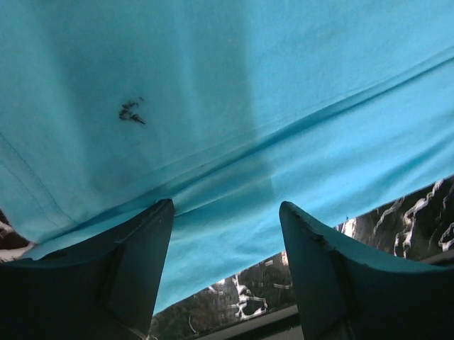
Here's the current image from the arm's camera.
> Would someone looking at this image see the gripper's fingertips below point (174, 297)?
No
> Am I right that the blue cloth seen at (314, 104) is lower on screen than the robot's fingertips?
No
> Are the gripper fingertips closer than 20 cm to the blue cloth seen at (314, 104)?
Yes
